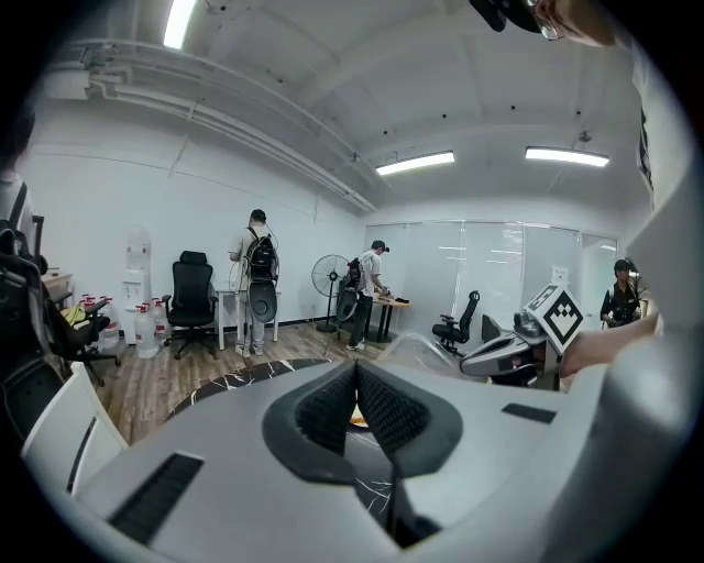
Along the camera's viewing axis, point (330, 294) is 3.0 m out.
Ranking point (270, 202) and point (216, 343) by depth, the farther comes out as point (270, 202).
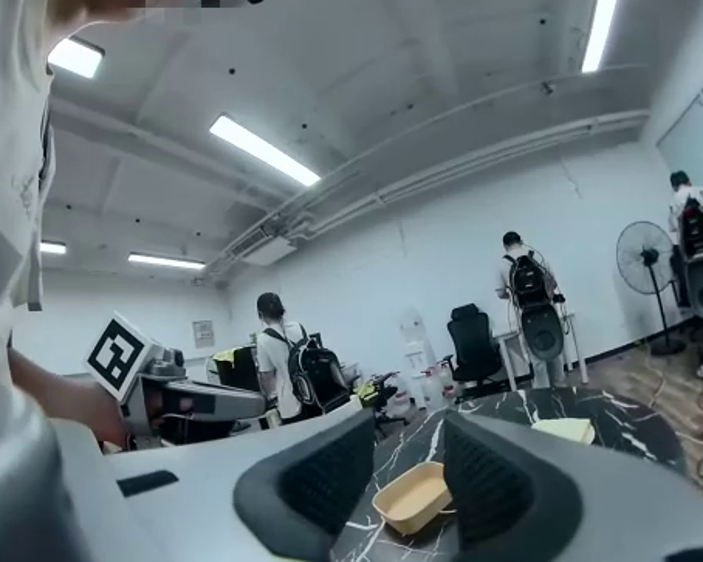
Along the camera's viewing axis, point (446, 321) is 2.7 m out.
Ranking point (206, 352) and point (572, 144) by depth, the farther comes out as point (206, 352).
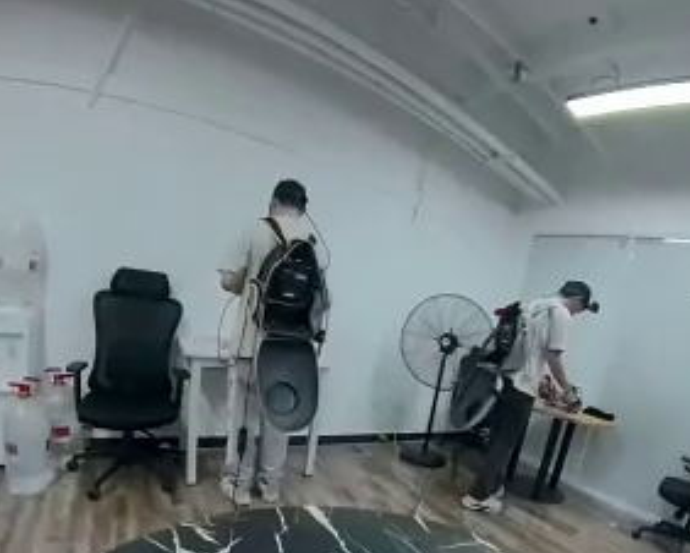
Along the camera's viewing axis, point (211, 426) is 2.5 m out.
